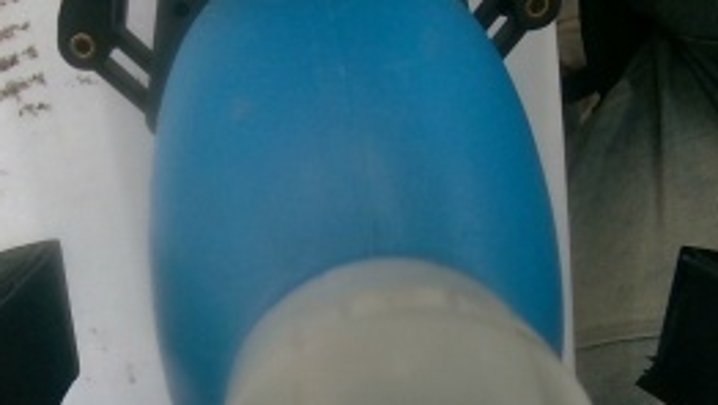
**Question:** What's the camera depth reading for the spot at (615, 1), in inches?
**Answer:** Approx. 18.5 inches.

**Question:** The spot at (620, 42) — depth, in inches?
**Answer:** Approx. 19.1 inches.

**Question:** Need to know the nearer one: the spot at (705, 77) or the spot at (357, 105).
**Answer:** The spot at (357, 105).

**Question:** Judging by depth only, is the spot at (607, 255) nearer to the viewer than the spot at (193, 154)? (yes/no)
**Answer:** No.

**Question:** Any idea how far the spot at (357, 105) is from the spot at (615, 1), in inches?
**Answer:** Approx. 17.7 inches.

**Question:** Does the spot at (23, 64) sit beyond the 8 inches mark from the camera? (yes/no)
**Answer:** Yes.

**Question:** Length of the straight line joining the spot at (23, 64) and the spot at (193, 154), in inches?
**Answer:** Approx. 8.2 inches.

